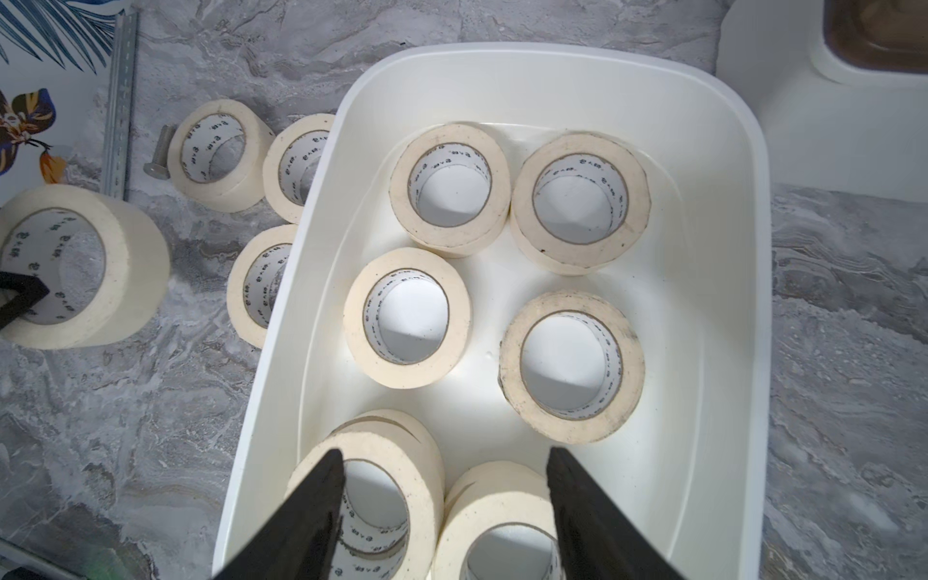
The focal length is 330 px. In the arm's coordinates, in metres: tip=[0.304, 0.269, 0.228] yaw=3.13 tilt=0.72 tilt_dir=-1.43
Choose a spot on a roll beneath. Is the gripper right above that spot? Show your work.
Roll beneath: pixel (587, 424)
Where the gripper would land: (480, 403)
Error right in the picture ≈ 0.085 m
Error up in the picture ≈ -0.010 m
Picture right, in the arm's axes = (cos(yaw), sin(yaw)) = (cos(3.13), sin(3.13)) = (-1.000, 0.012)
Picture up, in the arm's axes = (-sin(yaw), cos(yaw)) = (-0.012, -1.000)
Move = error right × picture right + error up × picture up = 0.085 × (-1.000, 0.012) + (-0.010) × (-0.012, -1.000) = (-0.085, 0.011) m
Target = tip + move = (0.304, 0.269) + (-0.085, 0.011) = (0.219, 0.280) m
Length of the move = √((-0.085)² + 0.011²) = 0.086 m
Lined up (within 0.02 m)? 0.086 ≥ 0.02, so no
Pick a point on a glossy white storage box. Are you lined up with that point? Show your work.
Glossy white storage box: pixel (678, 468)
Where the gripper would land: (480, 403)
Error right in the picture ≈ 0.150 m
Error up in the picture ≈ -0.039 m
Picture right, in the arm's axes = (cos(yaw), sin(yaw)) = (cos(3.13), sin(3.13)) = (-1.000, 0.012)
Picture up, in the arm's axes = (-sin(yaw), cos(yaw)) = (-0.012, -1.000)
Move = error right × picture right + error up × picture up = 0.150 × (-1.000, 0.012) + (-0.039) × (-0.012, -1.000) = (-0.150, 0.041) m
Target = tip + move = (0.304, 0.269) + (-0.150, 0.041) = (0.154, 0.310) m
Length of the move = √((-0.150)² + 0.041²) = 0.156 m
Lined up (within 0.02 m)? 0.156 ≥ 0.02, so no
